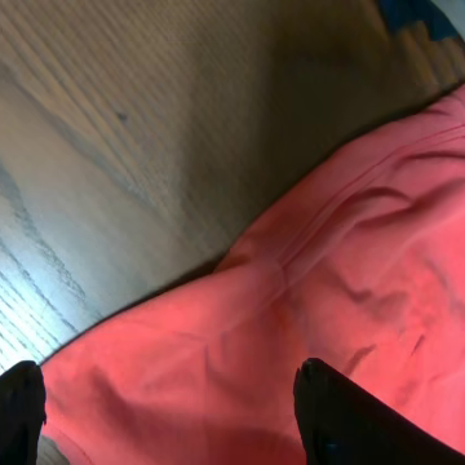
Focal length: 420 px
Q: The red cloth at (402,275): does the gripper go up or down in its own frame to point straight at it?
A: down
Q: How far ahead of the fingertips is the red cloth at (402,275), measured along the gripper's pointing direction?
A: 6.4 in
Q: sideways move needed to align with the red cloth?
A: right 6.0 in
